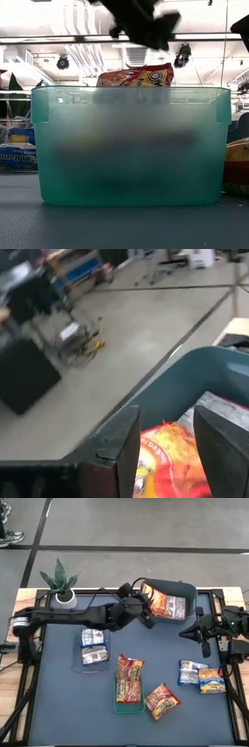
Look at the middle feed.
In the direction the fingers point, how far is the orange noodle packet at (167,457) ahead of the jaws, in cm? Looks like 12.4 centimetres.
